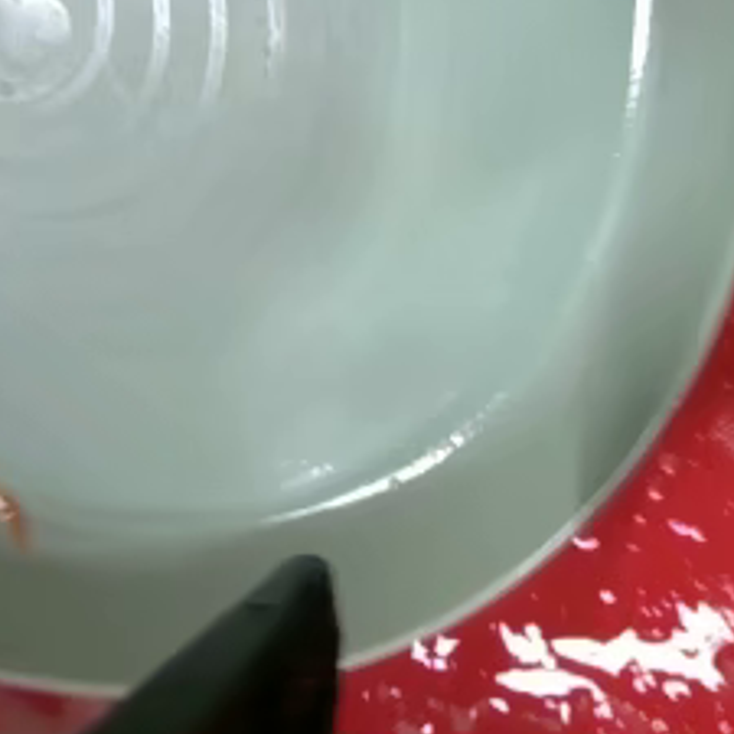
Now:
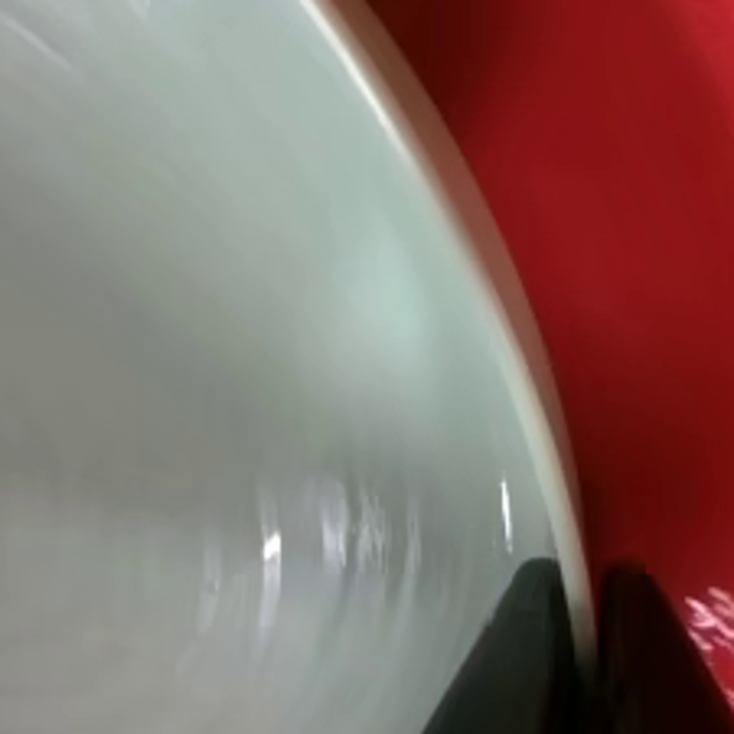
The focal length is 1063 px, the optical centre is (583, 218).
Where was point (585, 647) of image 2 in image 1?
on the gripper
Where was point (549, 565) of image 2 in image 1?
on the gripper
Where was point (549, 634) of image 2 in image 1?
on the gripper
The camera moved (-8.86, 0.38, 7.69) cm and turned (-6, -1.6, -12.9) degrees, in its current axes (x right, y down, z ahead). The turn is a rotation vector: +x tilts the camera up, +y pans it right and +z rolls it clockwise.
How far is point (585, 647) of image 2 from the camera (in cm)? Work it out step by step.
In image 1: it moves with the camera, so can't triangulate
Depth by eye ≈ 8.4 cm
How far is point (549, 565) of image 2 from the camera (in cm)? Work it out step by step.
In image 1: it moves with the camera, so can't triangulate
Depth by eye ≈ 8.8 cm
